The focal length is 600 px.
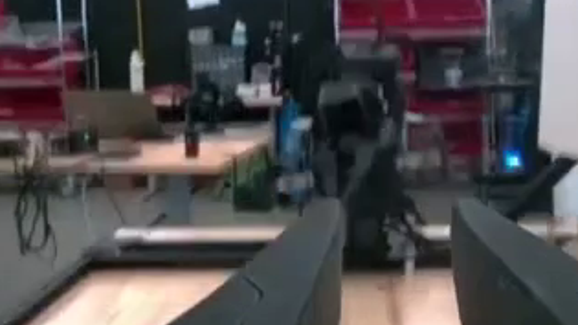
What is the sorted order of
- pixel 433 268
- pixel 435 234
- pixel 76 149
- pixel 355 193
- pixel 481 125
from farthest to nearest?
pixel 481 125 > pixel 76 149 > pixel 435 234 > pixel 433 268 > pixel 355 193

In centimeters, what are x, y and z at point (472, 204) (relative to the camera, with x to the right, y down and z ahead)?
(3.2, 0.7, 10.1)

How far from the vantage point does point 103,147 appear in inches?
89.60

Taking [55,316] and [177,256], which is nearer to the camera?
[55,316]

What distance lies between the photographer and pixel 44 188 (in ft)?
6.861

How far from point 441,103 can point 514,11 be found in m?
0.927

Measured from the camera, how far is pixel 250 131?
8.434ft

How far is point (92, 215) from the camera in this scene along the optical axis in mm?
3198

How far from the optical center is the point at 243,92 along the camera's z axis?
15.076ft

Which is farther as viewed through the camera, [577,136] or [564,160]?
[564,160]

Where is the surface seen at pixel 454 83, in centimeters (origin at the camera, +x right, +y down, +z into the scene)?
(129.4, -61.8, 452.6)

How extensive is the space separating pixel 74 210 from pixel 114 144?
3.491 ft

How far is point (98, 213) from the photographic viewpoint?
3.199 metres

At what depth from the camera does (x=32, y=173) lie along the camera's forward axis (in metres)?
2.068

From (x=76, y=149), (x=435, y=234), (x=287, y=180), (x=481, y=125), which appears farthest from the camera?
(x=481, y=125)

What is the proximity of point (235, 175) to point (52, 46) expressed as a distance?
3353mm

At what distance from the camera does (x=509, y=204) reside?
0.744 meters

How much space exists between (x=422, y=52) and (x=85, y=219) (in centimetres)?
277.9

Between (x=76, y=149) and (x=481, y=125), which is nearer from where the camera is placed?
(x=76, y=149)

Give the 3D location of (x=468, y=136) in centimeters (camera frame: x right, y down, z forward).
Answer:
(142.7, -20.4, 459.5)

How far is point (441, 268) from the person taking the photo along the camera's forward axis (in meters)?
0.761

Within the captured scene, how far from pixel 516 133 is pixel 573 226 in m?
3.896

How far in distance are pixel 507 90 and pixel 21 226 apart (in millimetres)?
3554
